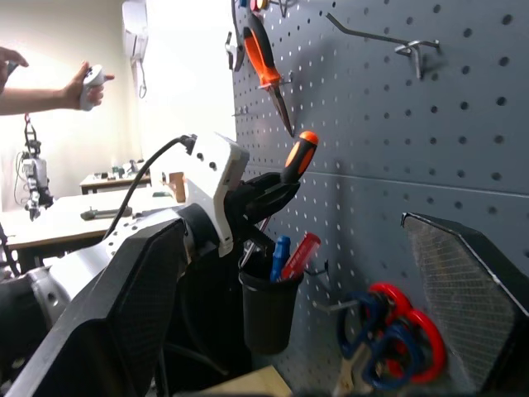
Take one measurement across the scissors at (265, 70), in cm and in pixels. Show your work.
Physical size: about 12.8 cm
Edge pixels: (248, 19), (283, 123)
Size in pixels = sqrt((283 - 248)^2 + (123 - 19)^2) = 110 px
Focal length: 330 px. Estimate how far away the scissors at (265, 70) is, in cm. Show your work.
Depth = focal length * physical size / size in pixels = 330 * 12.8 / 110 = 38.4 cm
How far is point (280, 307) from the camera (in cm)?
37.2
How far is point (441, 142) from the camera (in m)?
0.24
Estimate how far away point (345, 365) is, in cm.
38.6
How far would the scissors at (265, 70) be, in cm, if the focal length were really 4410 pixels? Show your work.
Depth = focal length * physical size / size in pixels = 4410 * 12.8 / 110 = 513.2 cm
